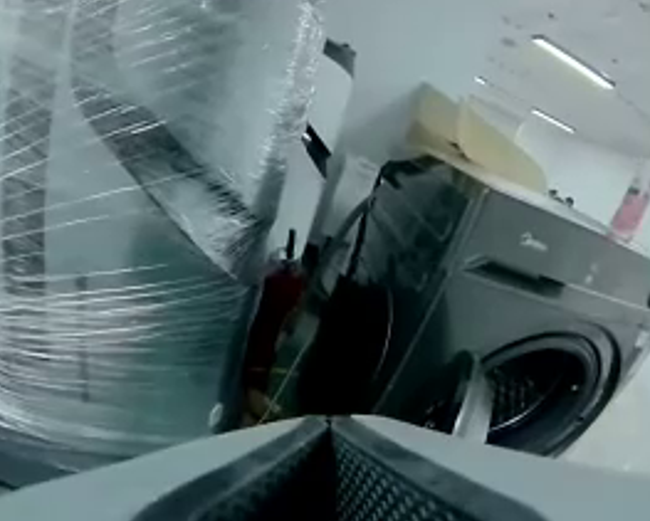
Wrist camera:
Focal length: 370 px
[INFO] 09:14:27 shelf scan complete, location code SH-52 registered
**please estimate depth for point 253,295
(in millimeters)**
581

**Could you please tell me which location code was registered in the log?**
The registered location code was SH-52.

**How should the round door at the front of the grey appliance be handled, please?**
Swing it gently on its hinge.

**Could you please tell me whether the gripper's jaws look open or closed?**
The gripper's jaws look closed, as they meet at the tip.

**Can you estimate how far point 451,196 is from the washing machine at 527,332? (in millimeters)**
260

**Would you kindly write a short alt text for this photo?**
A tilted view past a gripper shows a grey front-loading appliance next to a large item wrapped in clear plastic.

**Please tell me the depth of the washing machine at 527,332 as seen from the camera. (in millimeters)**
571

